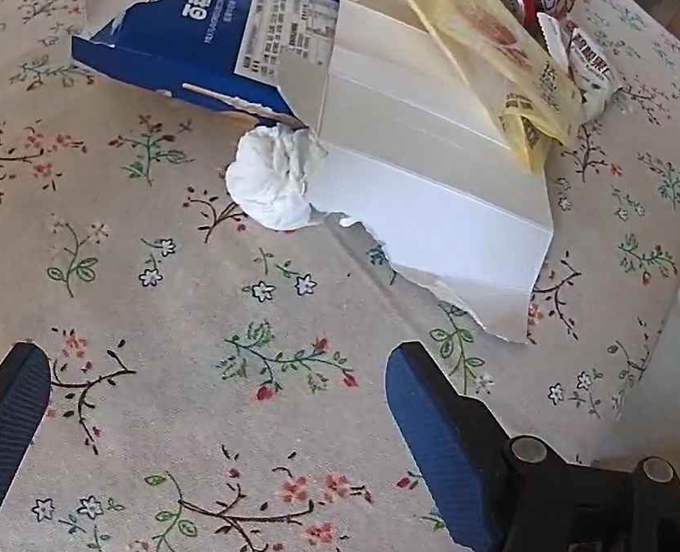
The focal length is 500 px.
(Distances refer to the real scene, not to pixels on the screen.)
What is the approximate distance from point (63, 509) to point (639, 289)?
11.69 inches

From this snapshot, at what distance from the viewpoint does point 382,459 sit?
0.19 meters

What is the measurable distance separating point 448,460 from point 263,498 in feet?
0.35

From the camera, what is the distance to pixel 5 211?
189 mm

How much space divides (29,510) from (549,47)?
367 millimetres

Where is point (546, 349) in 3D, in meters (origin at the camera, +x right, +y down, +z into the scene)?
(0.100, 0.037, 0.223)

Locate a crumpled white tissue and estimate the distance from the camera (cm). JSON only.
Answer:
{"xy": [275, 177], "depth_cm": 19.6}

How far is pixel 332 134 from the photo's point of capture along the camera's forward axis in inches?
7.68

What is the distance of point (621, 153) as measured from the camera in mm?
293

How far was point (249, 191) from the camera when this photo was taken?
0.654 ft

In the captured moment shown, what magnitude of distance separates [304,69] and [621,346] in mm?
210

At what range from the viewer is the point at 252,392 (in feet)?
0.61

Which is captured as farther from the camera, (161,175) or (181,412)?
(161,175)

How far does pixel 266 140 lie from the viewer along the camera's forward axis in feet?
0.63

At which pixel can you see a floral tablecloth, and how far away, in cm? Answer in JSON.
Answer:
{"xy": [91, 283], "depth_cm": 18.8}

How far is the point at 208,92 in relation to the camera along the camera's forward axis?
19.0 cm

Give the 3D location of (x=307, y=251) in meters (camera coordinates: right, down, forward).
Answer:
(-0.014, -0.011, 0.217)

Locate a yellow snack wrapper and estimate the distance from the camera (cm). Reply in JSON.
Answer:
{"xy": [463, 16], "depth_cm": 22.5}

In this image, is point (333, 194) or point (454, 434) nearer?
point (454, 434)

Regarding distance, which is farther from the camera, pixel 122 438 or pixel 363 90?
pixel 363 90
